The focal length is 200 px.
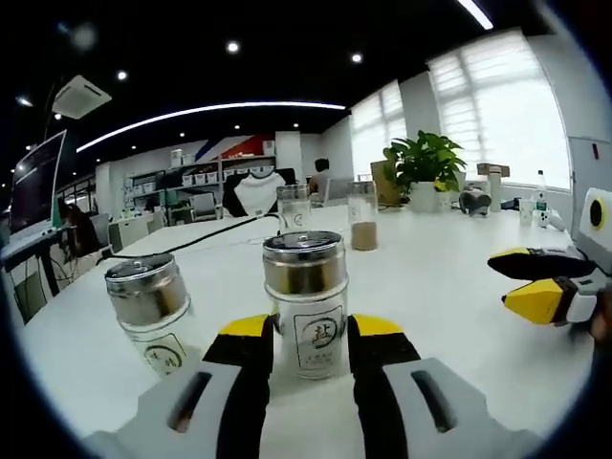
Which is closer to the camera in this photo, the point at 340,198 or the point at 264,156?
the point at 340,198

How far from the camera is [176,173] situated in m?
2.942

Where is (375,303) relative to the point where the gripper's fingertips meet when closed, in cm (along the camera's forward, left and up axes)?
(6.4, -6.7, -2.6)

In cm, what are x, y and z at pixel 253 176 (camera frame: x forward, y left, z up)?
(118.4, 36.4, 32.2)

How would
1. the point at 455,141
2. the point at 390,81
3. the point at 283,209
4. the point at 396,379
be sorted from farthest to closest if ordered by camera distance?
the point at 390,81, the point at 455,141, the point at 283,209, the point at 396,379

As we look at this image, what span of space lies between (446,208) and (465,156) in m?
1.790

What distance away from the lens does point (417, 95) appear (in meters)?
2.120

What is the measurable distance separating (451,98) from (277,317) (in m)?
2.882

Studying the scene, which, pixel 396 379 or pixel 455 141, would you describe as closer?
pixel 396 379

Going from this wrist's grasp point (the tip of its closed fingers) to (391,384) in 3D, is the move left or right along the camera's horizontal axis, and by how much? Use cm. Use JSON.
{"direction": "right", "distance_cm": 2.8}

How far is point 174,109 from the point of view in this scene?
9.288 ft

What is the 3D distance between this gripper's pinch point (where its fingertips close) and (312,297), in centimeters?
3.5

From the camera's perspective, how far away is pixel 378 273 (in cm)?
25.5

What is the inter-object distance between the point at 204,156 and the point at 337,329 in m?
5.598

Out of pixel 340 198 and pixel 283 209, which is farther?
pixel 340 198

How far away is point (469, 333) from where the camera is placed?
0.365ft

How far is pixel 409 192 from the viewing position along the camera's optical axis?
2.728 feet

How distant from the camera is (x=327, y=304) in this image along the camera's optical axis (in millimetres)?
96

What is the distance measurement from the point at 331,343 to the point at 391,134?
3.507 metres

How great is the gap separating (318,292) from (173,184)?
3.852 metres

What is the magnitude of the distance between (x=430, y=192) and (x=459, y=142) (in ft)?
6.156

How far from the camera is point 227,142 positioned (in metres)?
4.653

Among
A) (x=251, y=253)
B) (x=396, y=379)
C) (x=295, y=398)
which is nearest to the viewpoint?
(x=396, y=379)

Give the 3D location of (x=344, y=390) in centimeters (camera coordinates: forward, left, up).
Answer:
(9.2, -2.0, -9.9)

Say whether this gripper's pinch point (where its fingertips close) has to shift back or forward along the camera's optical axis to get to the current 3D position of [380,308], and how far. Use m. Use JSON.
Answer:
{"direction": "forward", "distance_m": 0.054}

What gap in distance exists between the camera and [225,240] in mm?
503

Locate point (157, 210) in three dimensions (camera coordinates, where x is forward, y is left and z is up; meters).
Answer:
(3.882, 3.840, 0.431)
